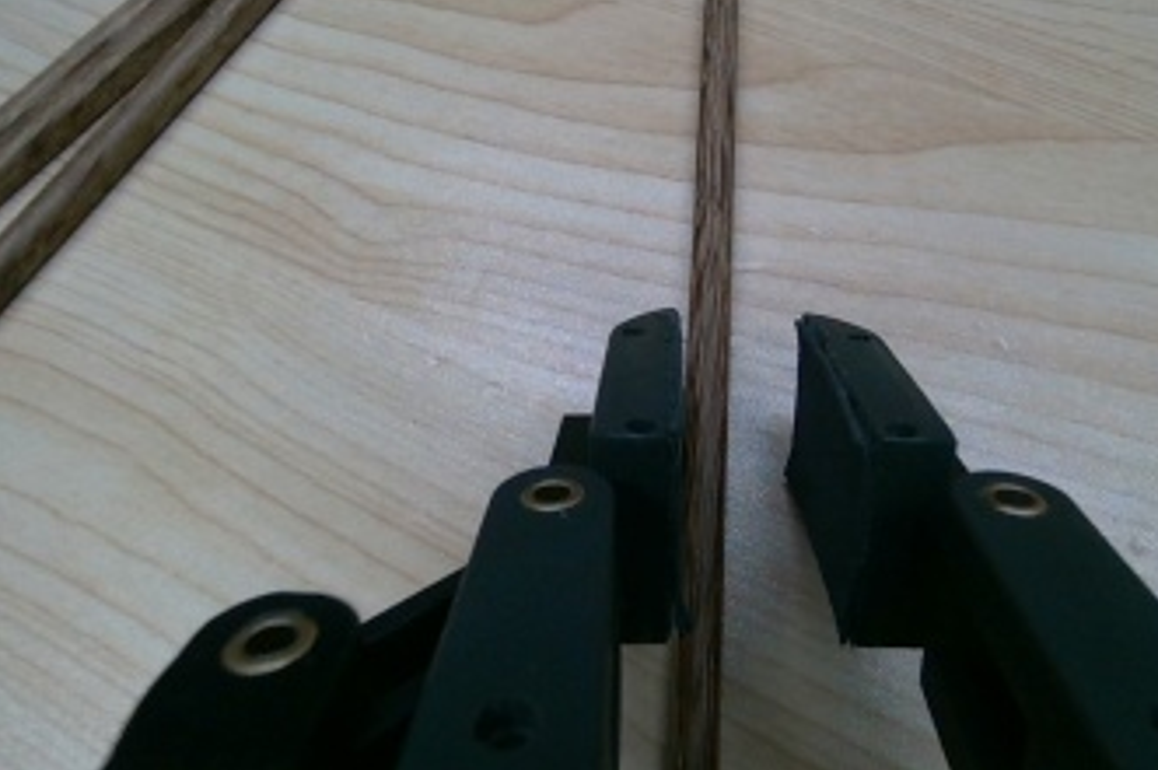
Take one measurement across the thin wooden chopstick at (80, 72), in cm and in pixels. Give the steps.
Physical size ≈ 1.4 cm
Endpoints: (63, 53), (109, 105)
Size in pixels = √((109 - 63)² + (105 - 53)²) = 69 px
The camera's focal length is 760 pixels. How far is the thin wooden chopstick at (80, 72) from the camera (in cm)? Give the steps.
Depth = focal length · physical size / size in pixels = 760 · 1.4 / 69 = 15.4 cm
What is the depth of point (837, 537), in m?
0.080
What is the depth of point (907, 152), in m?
0.141
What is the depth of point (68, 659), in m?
0.101
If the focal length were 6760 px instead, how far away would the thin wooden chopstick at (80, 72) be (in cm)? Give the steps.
Depth = focal length · physical size / size in pixels = 6760 · 1.4 / 69 = 137.2 cm
